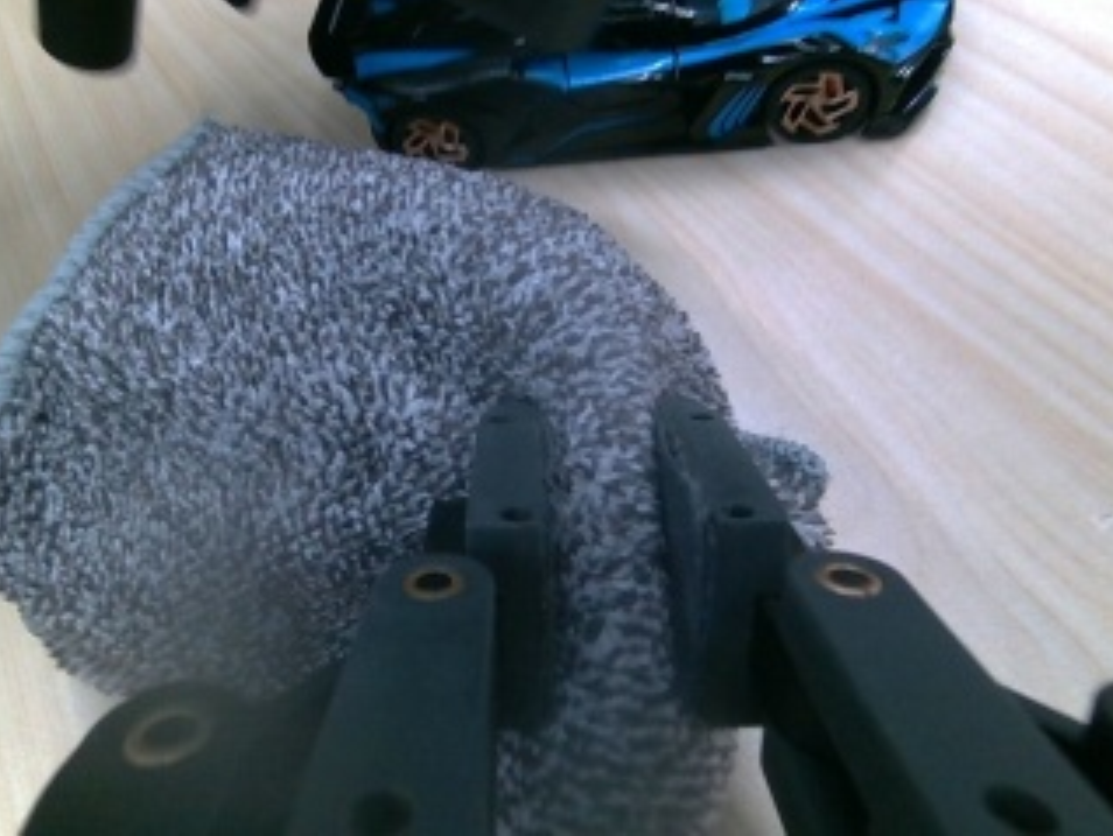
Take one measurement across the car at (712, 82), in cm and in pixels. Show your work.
True size ≈ 13.9 cm
Edges: (334, 82), (936, 82)
Size in pixels = 936 − 334 = 602 px
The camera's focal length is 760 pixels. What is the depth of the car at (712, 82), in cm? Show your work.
Distance = focal length × true size / size in pixels = 760 × 13.9 / 602 = 17.5 cm
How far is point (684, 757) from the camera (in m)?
0.073
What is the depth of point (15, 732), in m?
0.148
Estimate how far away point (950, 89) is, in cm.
17.8
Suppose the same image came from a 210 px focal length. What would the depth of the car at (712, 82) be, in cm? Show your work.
Distance = focal length × true size / size in pixels = 210 × 13.9 / 602 = 4.8 cm
